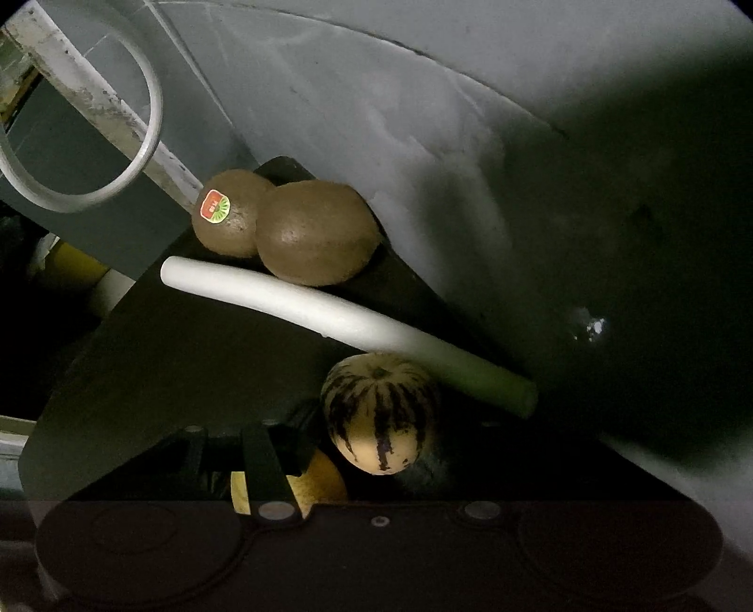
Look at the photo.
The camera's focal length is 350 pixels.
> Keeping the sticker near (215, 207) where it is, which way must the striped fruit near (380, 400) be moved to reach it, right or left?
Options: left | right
left
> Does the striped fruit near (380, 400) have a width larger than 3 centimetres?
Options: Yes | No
Yes
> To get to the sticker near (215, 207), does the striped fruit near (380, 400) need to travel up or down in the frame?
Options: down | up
up
